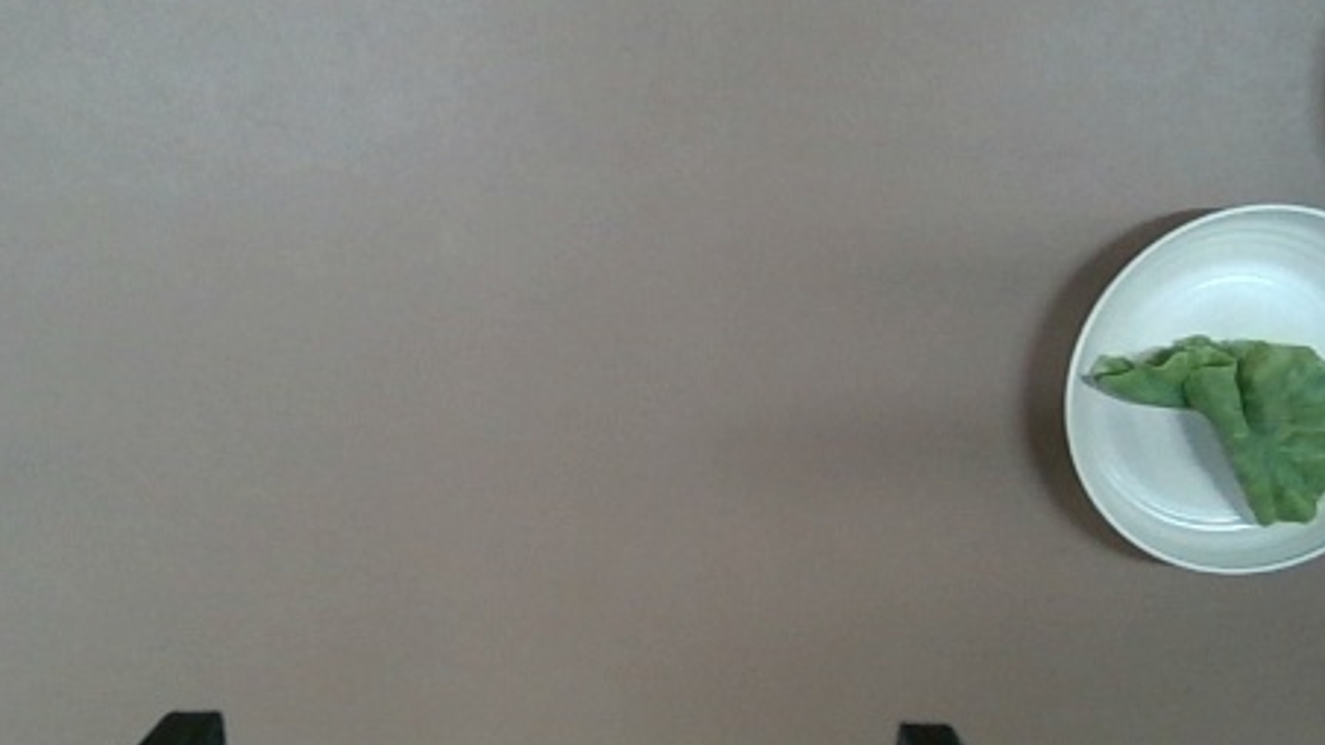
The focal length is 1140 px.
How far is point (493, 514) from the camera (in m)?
0.630
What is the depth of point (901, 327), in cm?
60.9
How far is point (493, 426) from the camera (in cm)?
62.0
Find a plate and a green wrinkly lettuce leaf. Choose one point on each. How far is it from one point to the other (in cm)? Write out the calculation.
Plate: pixel (1253, 271), depth ≈ 59.2 cm
Green wrinkly lettuce leaf: pixel (1279, 409), depth ≈ 59.2 cm
Difference across the image ≈ 7.4 cm
Depth difference = 59.2 - 59.2 = 0.0 cm
Distance = sqrt(difference across the image^2 + depth difference^2) = sqrt(7.4^2 + 0.0^2) = 7.4 cm
